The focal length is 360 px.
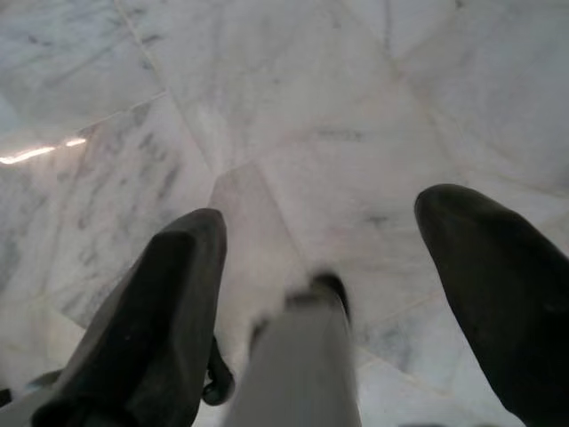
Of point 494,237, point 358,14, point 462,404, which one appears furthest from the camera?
point 358,14

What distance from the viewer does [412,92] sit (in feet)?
2.070

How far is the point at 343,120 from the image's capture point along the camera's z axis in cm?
64.9

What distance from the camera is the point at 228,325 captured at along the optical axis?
657 millimetres

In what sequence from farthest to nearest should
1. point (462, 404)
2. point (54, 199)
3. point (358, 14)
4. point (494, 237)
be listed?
point (54, 199), point (358, 14), point (462, 404), point (494, 237)

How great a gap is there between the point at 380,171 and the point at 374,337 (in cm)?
28.6

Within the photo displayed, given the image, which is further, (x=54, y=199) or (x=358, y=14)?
(x=54, y=199)

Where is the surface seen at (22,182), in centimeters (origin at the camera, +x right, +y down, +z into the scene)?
(-56.9, -5.5, 77.5)

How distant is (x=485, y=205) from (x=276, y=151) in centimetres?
60.0

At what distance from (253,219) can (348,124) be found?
243 mm

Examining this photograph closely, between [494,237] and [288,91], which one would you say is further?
[288,91]

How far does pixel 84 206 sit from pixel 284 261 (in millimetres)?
435

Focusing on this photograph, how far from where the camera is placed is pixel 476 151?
604mm

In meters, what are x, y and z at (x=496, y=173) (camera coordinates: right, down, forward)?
(0.352, -0.057, 0.596)

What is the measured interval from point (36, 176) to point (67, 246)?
17.3 centimetres

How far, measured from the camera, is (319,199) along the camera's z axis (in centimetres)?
64.6

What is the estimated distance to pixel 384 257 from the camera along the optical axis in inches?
24.32

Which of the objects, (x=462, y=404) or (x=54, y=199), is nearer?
(x=462, y=404)

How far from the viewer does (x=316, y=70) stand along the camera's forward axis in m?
0.666

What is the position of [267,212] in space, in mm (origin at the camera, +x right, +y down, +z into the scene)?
(-33, 7, 662)

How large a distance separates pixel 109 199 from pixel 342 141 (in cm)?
47.7

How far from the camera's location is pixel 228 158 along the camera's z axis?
2.244ft

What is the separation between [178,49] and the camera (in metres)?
0.723
